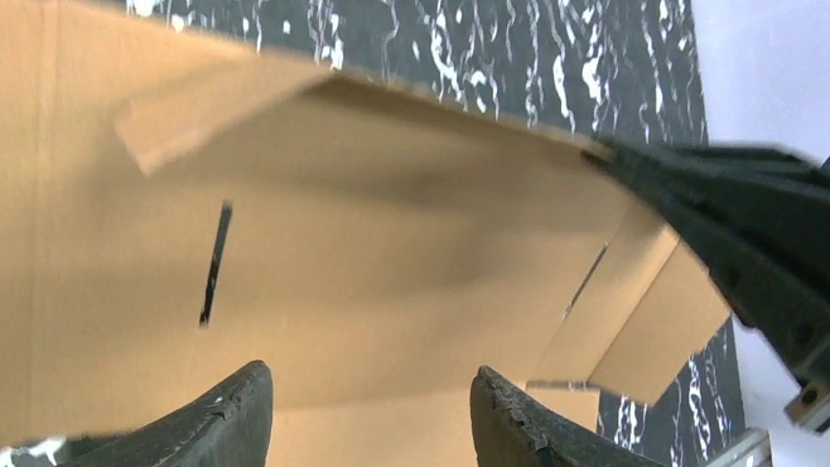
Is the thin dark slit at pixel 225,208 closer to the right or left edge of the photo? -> left
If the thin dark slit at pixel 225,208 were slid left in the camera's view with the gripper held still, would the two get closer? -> no
